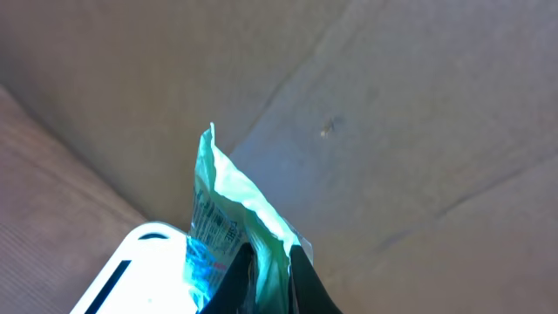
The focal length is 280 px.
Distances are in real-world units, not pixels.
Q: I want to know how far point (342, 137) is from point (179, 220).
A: Approximately 8.7 in.
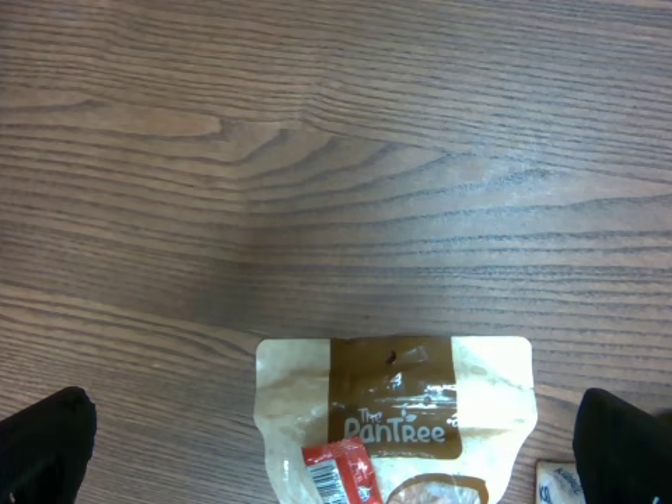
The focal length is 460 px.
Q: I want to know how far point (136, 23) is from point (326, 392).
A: Approximately 9.6 in.
